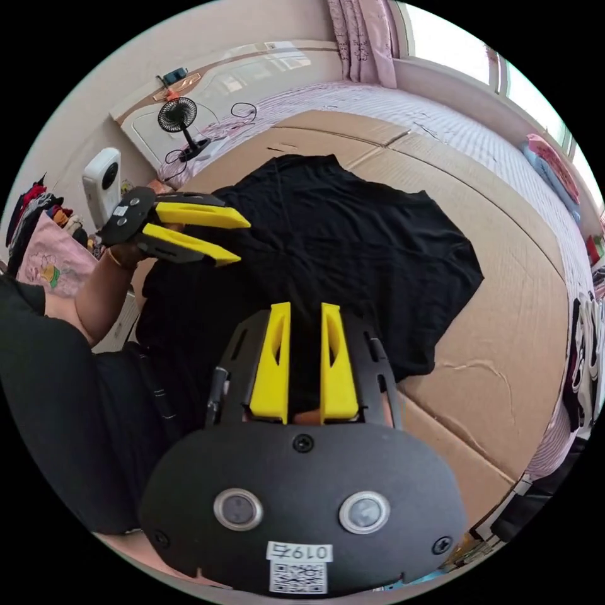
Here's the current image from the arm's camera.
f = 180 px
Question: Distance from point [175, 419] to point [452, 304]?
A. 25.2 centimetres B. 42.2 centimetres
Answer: B

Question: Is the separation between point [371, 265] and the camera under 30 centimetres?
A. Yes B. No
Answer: A

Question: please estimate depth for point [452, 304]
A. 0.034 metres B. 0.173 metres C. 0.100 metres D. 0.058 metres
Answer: B

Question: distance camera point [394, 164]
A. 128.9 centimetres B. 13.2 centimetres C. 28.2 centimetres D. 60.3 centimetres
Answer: C

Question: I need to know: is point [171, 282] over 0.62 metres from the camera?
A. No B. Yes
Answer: A

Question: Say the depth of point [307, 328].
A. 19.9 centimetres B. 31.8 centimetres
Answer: A

